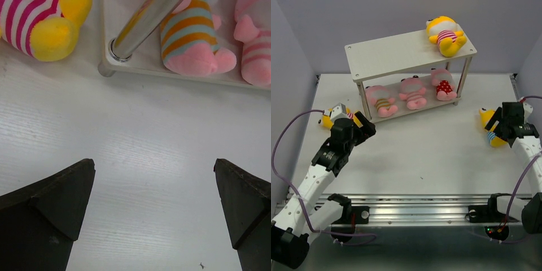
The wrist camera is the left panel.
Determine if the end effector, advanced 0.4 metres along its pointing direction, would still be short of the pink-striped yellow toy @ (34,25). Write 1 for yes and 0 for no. 0
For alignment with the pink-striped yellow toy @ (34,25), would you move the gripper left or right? left
